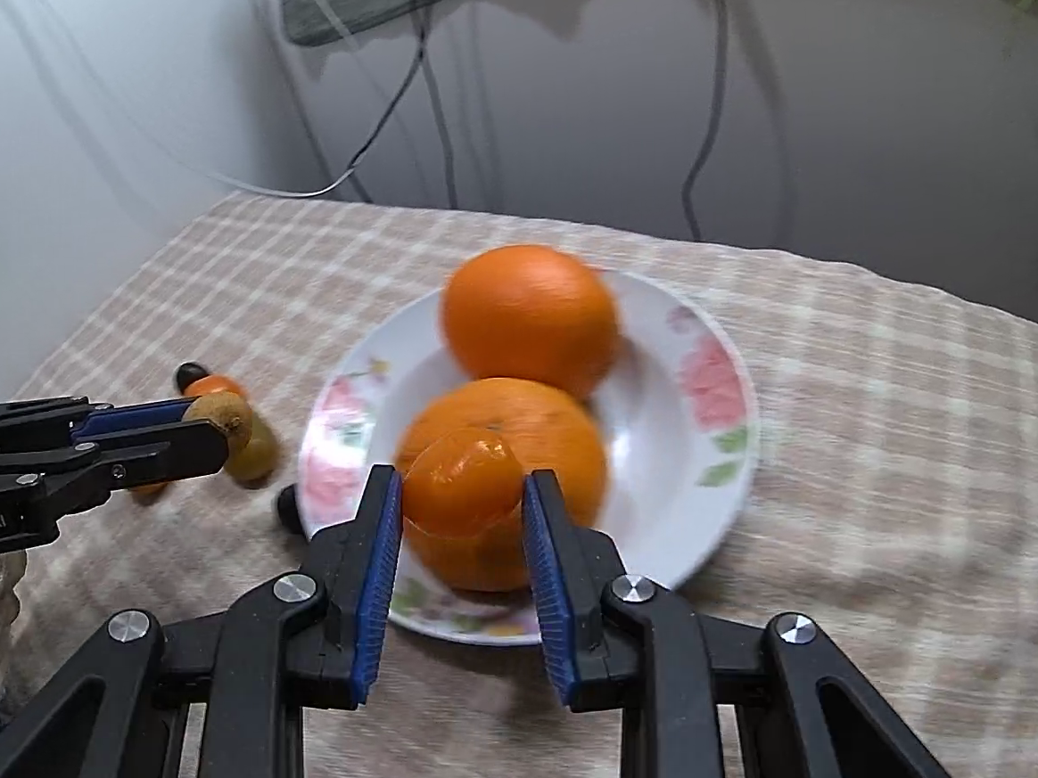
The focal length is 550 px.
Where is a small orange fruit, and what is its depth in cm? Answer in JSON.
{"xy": [523, 311], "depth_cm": 19.9}
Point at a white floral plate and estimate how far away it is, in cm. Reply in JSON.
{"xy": [677, 415], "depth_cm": 20.3}
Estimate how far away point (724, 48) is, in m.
0.328
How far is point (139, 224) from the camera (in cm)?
48.8
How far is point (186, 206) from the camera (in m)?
0.529
